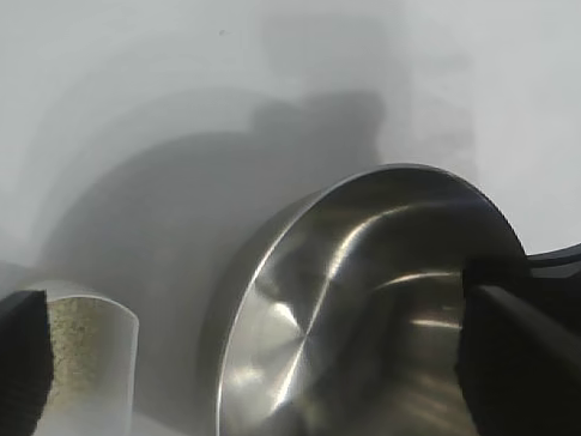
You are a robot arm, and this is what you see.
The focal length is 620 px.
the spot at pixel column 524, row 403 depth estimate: 0.098 meters
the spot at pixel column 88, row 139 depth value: 0.329 meters
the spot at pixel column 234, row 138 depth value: 0.373 meters
